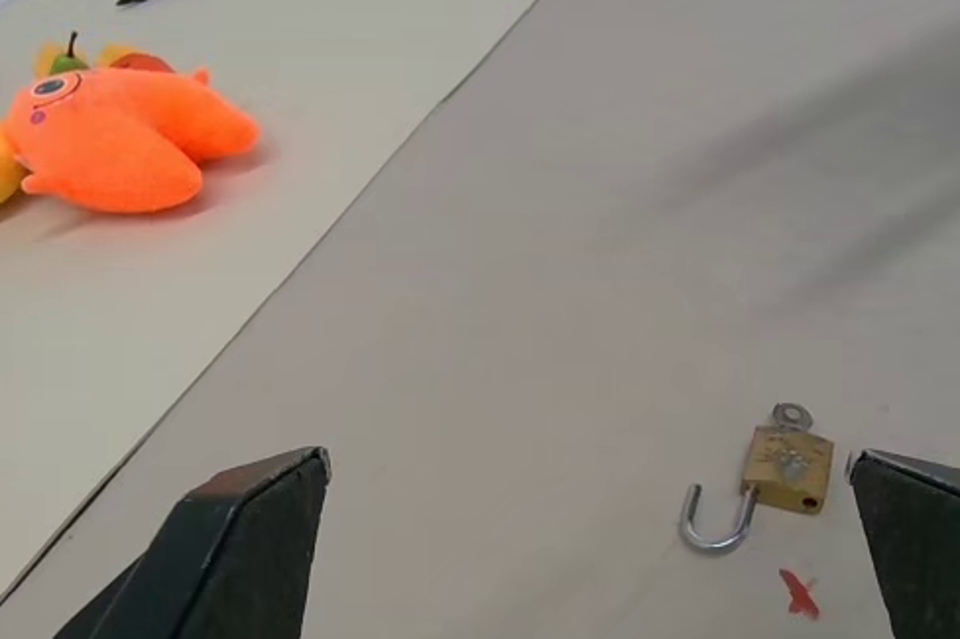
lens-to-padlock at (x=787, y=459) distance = 0.232 metres.
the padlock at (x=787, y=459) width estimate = 0.024 metres.
